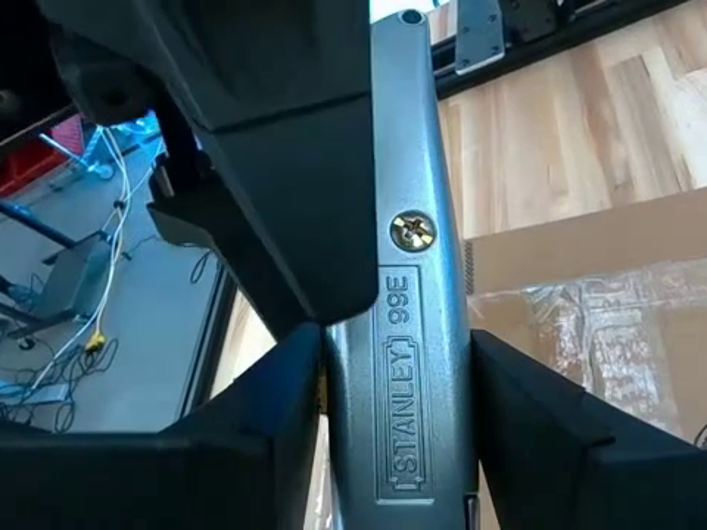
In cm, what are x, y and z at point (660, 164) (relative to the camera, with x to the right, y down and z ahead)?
(22.1, -7.3, 34.4)

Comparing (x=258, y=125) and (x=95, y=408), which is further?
(x=95, y=408)

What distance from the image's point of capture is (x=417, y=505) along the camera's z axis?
0.084 meters

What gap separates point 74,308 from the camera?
2.396 metres

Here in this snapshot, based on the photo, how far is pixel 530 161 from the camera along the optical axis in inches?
16.13

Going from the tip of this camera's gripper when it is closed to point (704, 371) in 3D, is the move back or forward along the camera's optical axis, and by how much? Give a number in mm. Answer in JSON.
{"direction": "forward", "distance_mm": 77}

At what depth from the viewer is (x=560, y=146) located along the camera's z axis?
0.399 meters

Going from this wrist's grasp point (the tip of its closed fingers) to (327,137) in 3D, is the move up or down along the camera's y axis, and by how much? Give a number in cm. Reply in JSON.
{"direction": "up", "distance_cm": 4.2}

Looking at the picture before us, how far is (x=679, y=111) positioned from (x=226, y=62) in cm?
38.9

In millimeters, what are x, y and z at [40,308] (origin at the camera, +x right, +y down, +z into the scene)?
(-1692, 235, 2535)

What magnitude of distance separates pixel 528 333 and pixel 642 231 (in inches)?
6.27

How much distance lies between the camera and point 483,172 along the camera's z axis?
1.424ft

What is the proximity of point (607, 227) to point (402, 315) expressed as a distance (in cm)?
30.0

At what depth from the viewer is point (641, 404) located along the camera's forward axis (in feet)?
0.626

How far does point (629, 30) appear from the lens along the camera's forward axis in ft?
1.372

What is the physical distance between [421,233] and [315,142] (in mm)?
33

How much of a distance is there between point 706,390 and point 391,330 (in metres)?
0.159

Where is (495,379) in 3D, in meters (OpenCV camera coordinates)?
(0.025, 0.020, 0.083)

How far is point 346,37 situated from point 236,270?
0.267 ft

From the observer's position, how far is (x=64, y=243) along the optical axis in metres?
2.693

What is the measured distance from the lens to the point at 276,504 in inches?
2.37

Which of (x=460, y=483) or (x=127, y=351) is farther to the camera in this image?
(x=127, y=351)

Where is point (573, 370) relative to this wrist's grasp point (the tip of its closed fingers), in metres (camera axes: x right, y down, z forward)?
(0.088, 0.026, 0.100)

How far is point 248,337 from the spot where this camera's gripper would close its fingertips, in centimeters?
40.9

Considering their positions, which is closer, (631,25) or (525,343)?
(525,343)

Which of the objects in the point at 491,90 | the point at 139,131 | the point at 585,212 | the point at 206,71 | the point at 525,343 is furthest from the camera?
the point at 139,131

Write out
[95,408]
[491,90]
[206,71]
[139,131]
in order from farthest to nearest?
[139,131] → [95,408] → [491,90] → [206,71]
